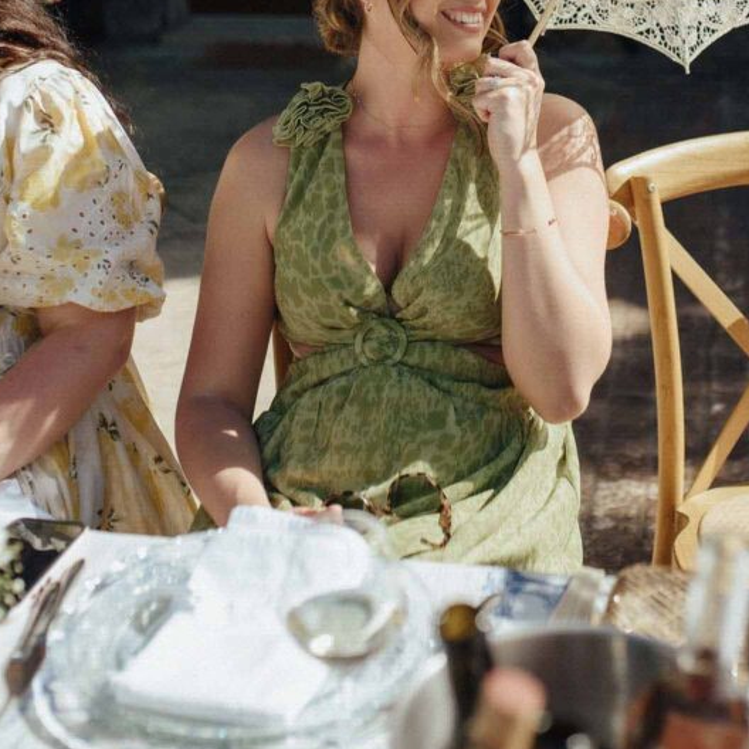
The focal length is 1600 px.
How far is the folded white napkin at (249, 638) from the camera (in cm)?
127.2
